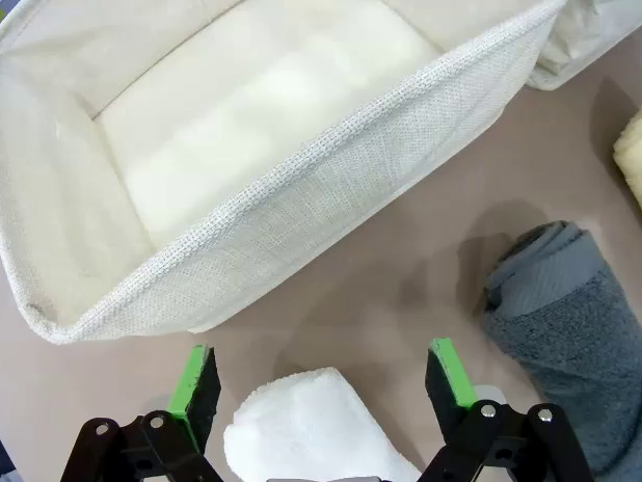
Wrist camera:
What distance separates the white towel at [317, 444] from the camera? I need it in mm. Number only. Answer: 166
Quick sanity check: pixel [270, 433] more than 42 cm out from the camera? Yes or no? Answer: no
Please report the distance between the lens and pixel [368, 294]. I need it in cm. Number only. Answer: 23.9
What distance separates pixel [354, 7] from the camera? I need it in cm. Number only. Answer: 26.0
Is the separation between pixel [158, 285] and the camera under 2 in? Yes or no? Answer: no
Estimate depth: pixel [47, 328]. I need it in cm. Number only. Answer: 11.5
